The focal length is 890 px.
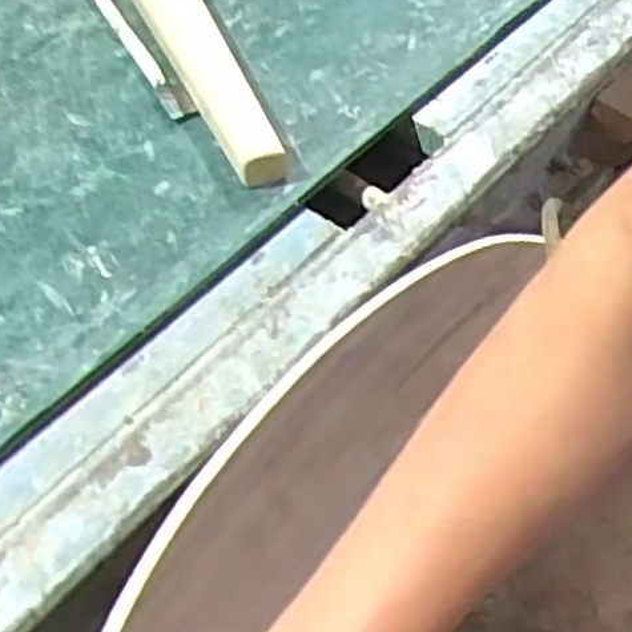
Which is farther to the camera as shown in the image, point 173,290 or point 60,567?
point 173,290

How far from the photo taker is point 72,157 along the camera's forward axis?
61.7 cm

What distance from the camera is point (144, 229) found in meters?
0.577

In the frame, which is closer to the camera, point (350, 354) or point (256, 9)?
point (350, 354)

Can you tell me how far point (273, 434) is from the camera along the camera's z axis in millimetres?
511

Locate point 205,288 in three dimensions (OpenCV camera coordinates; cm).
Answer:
(-6.7, -1.7, 55.5)

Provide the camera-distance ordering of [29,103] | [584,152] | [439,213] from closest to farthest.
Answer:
[439,213], [29,103], [584,152]

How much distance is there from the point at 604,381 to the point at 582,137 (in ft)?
1.908

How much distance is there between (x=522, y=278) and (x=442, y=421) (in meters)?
0.300

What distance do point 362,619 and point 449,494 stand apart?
49 mm

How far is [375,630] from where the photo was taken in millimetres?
284

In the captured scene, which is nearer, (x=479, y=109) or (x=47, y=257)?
(x=47, y=257)

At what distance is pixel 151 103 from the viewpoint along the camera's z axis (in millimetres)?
641

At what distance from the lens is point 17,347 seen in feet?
1.750

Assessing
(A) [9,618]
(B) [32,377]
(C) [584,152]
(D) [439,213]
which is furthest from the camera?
(C) [584,152]

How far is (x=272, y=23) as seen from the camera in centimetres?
68.7

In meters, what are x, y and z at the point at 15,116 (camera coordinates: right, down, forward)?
(-0.209, -0.140, 0.641)

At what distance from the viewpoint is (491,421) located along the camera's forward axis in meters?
0.279

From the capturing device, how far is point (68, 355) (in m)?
0.528

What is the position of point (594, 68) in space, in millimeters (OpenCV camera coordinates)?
(209, -187, 658)

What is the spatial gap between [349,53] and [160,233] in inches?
8.14

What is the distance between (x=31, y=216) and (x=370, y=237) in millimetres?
219
